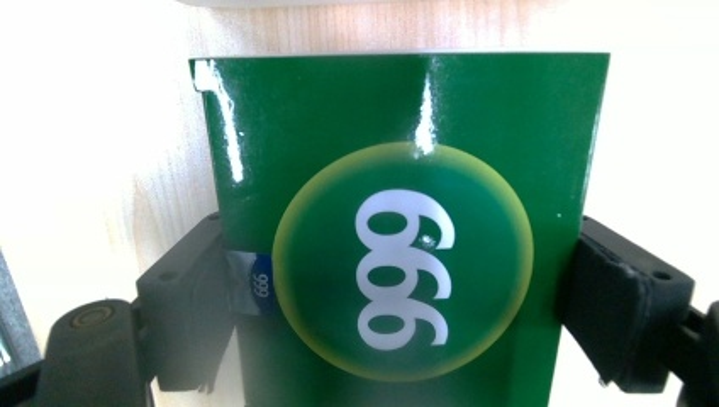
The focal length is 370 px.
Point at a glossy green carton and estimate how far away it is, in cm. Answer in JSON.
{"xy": [401, 161], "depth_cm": 7.1}
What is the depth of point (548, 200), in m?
0.075
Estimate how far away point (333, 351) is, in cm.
8.3
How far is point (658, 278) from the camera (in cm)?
6.4
